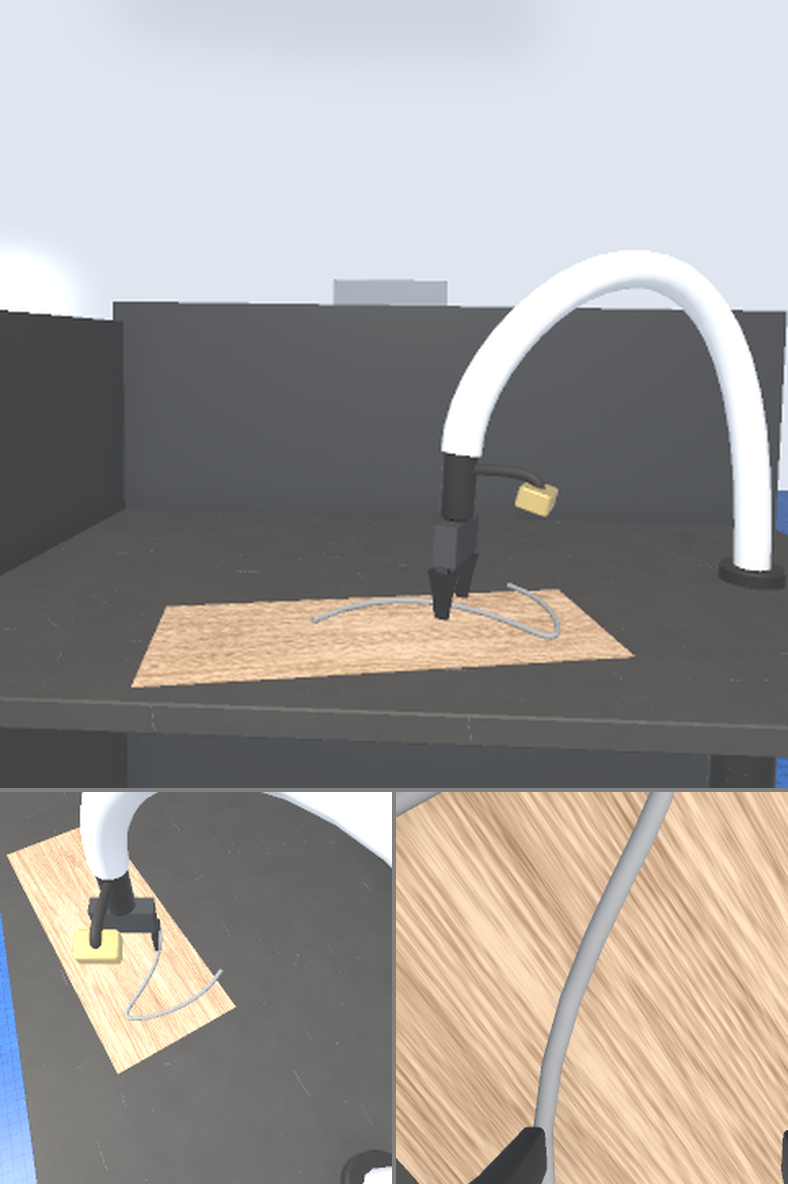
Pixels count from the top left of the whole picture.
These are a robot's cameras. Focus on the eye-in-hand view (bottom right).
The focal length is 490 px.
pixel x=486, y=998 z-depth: 16.8 cm
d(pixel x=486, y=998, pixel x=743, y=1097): 9.1 cm
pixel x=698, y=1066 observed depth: 16.1 cm
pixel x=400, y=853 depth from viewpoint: 15.9 cm
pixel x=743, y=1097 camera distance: 16.1 cm
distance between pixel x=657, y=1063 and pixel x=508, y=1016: 5.1 cm
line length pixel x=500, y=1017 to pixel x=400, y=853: 5.8 cm
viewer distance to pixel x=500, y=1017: 17.0 cm
